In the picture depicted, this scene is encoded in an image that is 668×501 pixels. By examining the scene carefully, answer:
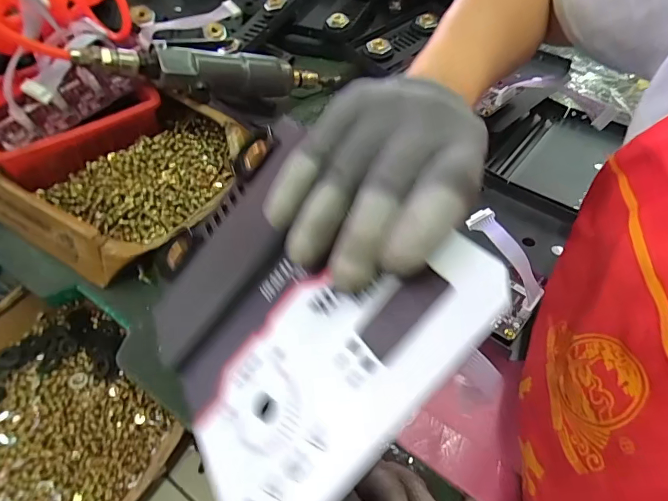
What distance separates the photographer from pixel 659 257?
0.663 ft

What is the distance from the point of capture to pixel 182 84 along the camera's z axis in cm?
39.6

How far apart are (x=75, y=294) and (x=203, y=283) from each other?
6.59 inches

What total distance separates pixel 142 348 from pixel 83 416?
4.27 inches

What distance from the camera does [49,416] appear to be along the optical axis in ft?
1.167

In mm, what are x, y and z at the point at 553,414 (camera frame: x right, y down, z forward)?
(121, 90, 232)

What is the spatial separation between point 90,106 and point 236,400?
0.330m

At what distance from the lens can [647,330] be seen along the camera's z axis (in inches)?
7.83

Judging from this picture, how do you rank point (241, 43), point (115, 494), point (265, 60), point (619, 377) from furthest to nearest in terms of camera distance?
1. point (241, 43)
2. point (265, 60)
3. point (115, 494)
4. point (619, 377)

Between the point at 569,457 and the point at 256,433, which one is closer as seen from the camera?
the point at 256,433

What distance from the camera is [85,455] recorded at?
0.349 meters

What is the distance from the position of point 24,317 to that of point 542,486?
0.453 meters

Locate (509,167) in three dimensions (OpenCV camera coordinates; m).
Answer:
(0.180, -0.085, 0.433)

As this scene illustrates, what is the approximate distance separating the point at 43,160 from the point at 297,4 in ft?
1.175

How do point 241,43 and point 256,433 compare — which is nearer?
point 256,433

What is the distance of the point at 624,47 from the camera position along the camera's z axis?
27.9cm

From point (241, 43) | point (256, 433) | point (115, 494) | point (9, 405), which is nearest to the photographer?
point (256, 433)

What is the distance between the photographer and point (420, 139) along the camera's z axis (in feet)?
0.583

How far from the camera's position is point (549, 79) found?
1.520 ft

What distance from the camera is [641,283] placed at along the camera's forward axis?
8.11 inches

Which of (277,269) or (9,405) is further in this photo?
(9,405)

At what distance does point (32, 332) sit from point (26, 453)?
0.122 m

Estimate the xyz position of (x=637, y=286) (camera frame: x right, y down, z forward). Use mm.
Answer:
(149, 18, 207)
